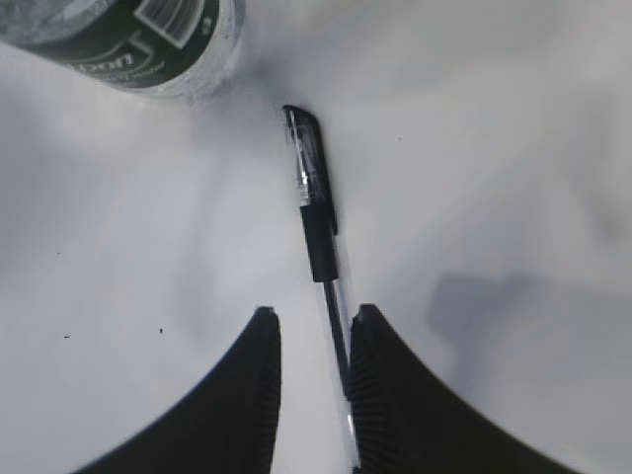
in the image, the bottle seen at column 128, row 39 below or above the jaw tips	above
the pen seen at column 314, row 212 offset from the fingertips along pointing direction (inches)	3
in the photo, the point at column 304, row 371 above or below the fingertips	below
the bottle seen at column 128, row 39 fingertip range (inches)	4
